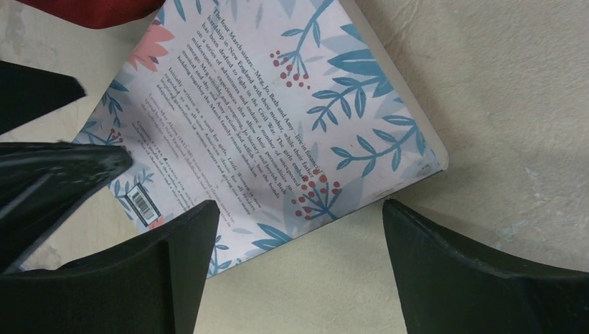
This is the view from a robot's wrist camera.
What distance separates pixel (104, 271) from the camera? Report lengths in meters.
0.066
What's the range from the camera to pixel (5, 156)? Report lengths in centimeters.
12.2
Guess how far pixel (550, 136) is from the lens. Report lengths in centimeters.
11.1
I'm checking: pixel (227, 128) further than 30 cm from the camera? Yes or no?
No.
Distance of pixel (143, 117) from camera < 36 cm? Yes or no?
Yes.
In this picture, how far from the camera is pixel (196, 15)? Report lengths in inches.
5.6
